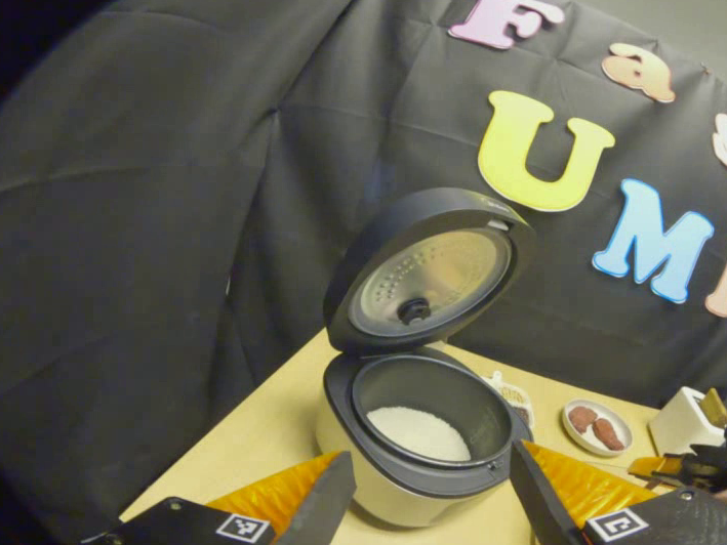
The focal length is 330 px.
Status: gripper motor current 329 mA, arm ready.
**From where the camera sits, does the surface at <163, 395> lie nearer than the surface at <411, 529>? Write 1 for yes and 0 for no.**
0

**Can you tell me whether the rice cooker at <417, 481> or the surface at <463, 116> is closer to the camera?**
rice cooker at <417, 481>

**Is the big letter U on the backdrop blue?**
No, it's yellow

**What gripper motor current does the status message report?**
329 mA

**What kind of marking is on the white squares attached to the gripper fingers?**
Black-and-white square tag markers

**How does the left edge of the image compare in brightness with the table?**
The left edge is much darker than the table.

